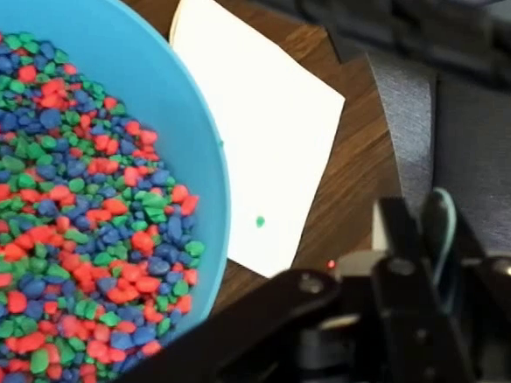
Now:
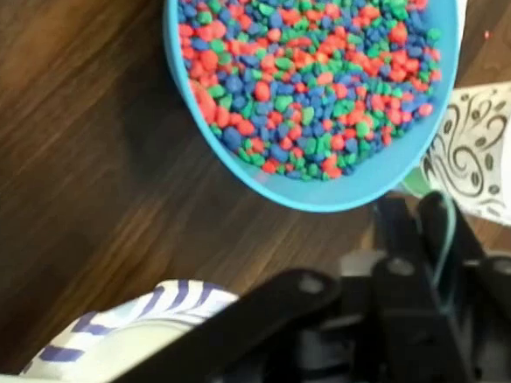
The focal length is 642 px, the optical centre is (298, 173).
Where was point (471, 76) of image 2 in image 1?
hidden
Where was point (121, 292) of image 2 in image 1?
out of view
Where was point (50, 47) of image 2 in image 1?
out of view
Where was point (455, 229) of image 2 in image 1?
on the gripper
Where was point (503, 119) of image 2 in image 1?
out of view
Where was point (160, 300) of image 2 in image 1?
out of view
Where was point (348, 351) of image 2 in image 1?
on the gripper
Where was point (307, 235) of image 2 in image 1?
out of view
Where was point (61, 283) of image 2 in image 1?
out of view
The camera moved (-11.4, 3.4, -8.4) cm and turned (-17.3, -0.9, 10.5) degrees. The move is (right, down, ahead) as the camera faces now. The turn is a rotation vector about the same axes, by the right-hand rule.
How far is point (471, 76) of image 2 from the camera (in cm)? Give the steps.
Same point in image 1: hidden, so can't triangulate
Depth by eye ≈ 46.7 cm
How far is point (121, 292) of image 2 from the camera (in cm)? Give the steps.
Same point in image 1: out of view, so can't triangulate
Depth by eye ≈ 31.1 cm
